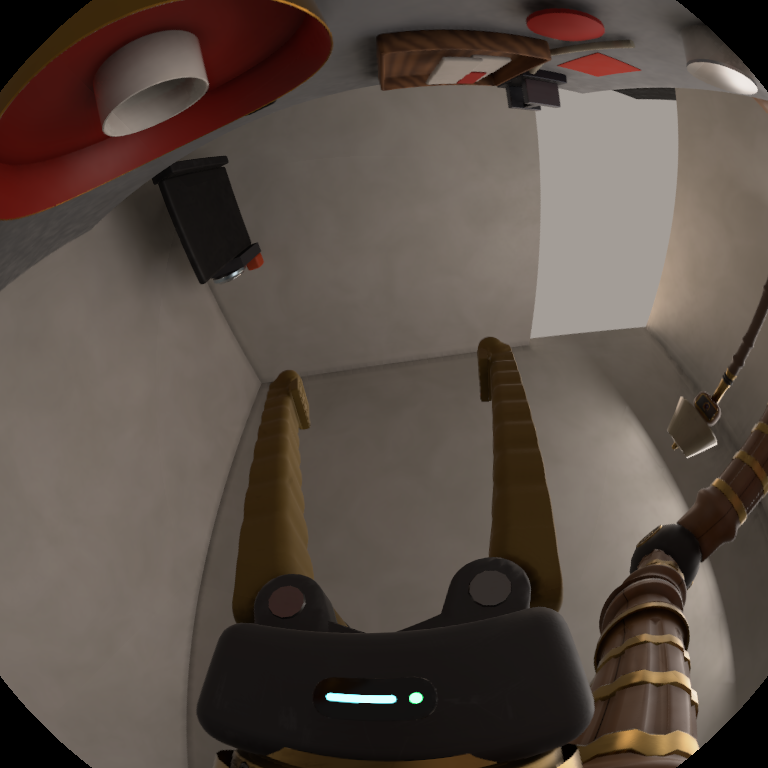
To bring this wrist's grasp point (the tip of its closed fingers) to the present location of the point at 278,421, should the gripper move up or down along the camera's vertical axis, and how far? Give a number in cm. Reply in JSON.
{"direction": "down", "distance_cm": 2.7}

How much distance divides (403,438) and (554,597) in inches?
64.05

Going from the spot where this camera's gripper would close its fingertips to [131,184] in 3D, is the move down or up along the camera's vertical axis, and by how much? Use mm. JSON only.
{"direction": "up", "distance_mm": 625}

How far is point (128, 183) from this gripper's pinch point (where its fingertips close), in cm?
102.1

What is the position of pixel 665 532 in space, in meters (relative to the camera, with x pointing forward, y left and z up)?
(0.239, -0.410, -0.216)

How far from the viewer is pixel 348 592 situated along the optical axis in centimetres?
106.7

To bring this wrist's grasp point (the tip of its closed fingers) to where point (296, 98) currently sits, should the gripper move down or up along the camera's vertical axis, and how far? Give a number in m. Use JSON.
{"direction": "up", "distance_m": 0.728}

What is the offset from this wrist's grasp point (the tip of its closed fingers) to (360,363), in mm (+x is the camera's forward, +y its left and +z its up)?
(1919, 180, 146)

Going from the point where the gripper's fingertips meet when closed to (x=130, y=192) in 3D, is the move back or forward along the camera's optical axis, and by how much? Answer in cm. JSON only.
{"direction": "forward", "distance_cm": 34.7}

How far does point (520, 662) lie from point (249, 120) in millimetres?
1011

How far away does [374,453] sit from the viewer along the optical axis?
1609mm

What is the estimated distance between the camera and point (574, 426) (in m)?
1.445

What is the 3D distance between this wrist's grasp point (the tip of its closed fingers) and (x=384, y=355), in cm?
187.9

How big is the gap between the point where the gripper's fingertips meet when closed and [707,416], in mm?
972

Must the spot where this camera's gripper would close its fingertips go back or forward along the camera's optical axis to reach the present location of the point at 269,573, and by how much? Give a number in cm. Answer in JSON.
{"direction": "back", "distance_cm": 17.1}

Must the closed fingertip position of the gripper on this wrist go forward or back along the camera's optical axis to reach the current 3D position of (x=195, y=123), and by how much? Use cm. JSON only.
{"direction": "forward", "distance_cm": 5.1}

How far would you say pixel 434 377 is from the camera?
6.435 feet

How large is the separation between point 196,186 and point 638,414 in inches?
107.11

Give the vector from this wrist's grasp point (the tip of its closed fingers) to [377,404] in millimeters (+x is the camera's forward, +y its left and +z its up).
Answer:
(1645, 47, -139)

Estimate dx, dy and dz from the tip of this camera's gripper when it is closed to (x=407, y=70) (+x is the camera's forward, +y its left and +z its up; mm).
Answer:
(150, -49, 710)
